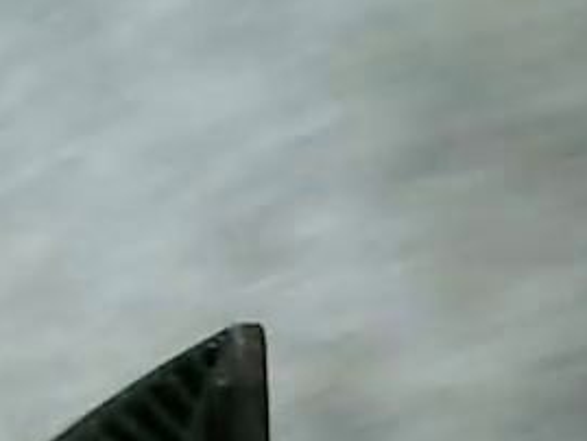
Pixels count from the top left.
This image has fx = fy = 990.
Q1. Not the pixel distance, the real one: how far is the spot at [354, 92] from the spot at [522, 16] in cm? Round it.
A1. 3 centimeters

Q2. how far away is the spot at [267, 9] from the spot at [524, 132]
Measure in cm. Round it.
A2. 5 centimeters

Q3. need distance the spot at [478, 265] to the spot at [25, 415]
Measure in cm. Round it.
A3. 8 centimeters

Q4. Checking: how far is the spot at [354, 92] from my camera right now in cm? Round it.
A4. 16 centimeters

Q5. Is the camera more than 30 centimeters away from the spot at [522, 16]?
A5. no

Q6. Quick one: depth of the spot at [524, 132] in cm? Round it.
A6. 16 centimeters

